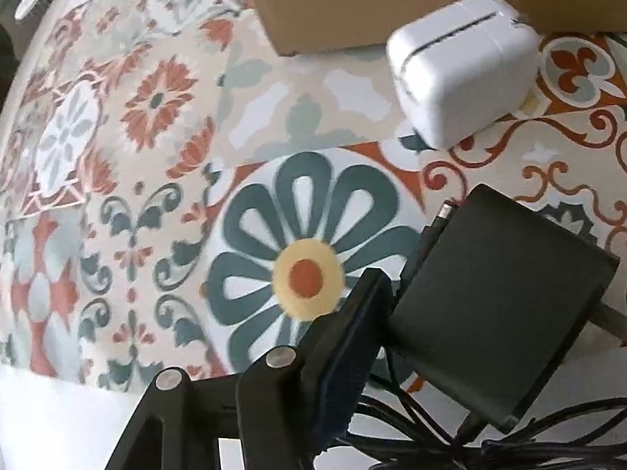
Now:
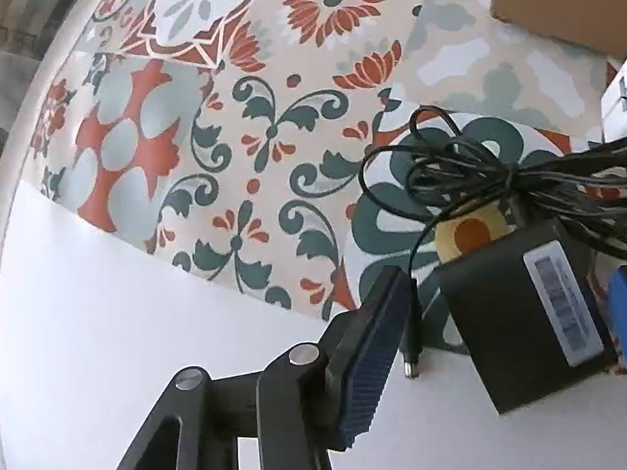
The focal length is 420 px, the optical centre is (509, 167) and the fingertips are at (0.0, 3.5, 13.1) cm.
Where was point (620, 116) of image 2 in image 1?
[413, 103]
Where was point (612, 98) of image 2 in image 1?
[401, 88]
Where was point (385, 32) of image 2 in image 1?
[199, 112]
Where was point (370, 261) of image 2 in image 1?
[231, 332]
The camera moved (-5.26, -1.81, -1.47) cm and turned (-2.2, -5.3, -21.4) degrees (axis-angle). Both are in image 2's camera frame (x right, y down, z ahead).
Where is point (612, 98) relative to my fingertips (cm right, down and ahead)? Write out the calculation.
In image 1: (401, 88)
Lens distortion: small
Corrected for the turn = (401, 88) rotated by (2.2, 5.3, 21.4) degrees = (479, 46)
Parallax in x = 479 - 612 = -133 px
Pixels from centre = 479 - 509 = -30 px
Depth = (focal length * move right - pixels from centre * move ahead) / parallax = (420 * (-5.26) - (-30) * (-1.47)) / (-133) = (-2209.2 - 44.1) / (-133) = -2253.3 / (-133) = 16.9 cm
Right of the camera: about 4.3 cm
Down from the camera: about -2.9 cm
Offset = (right, down, depth) - fingertips = (4.3, -2.9, 16.9) - (0.0, 3.5, 13.1) = (4.3, -6.4, 3.8) cm
Between the fingers? no
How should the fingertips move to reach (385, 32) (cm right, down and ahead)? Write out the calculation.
In image 1: (199, 112)
Lens distortion: too large to triangulate
Estimated depth: about 17.9 cm
Right of the camera: about -5.6 cm
Down from the camera: about -6.2 cm
Offset = (right, down, depth) - fingertips = (-5.6, -6.2, 17.9) - (0.0, 3.5, 13.1) = (-5.6, -9.7, 4.8) cm
Between the fingers? no
